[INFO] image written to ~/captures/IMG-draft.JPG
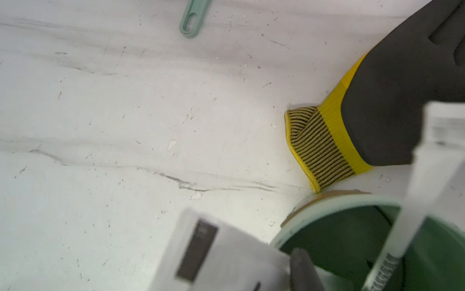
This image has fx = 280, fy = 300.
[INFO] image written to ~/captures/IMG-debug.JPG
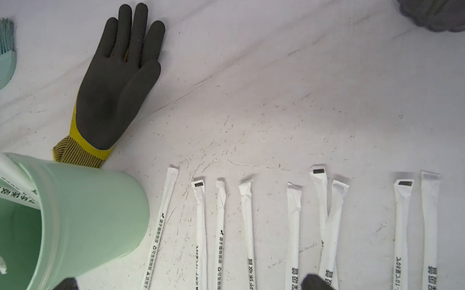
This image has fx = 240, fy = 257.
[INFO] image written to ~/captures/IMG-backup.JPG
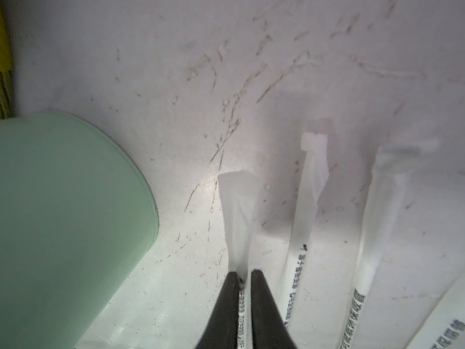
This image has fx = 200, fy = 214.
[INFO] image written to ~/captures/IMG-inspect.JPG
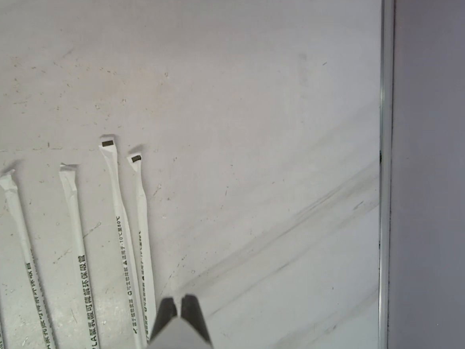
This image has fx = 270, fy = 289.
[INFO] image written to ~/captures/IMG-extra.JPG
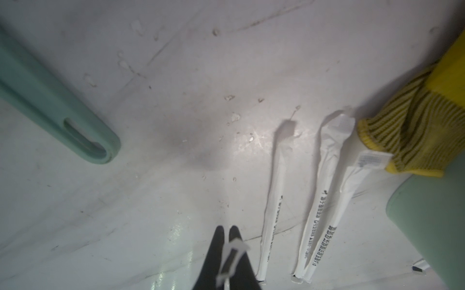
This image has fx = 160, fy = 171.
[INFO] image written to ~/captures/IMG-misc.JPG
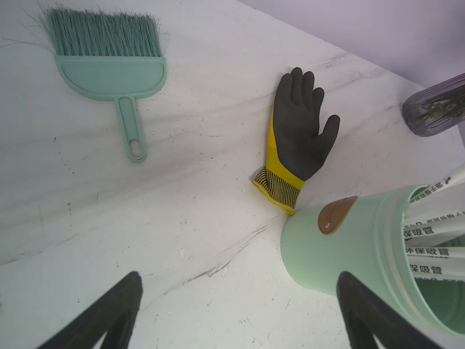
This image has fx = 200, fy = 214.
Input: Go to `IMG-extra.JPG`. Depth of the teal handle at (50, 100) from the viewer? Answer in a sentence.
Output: The teal handle at (50, 100) sits about 7.4 centimeters away.
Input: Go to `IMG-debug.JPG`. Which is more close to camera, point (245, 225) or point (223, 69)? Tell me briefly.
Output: Point (245, 225), it seems.
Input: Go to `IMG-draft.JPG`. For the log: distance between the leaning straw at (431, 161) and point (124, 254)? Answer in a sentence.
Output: They're about 28.6 centimeters apart.
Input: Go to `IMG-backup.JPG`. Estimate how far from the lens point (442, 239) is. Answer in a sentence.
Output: It's 8.1 centimeters away.
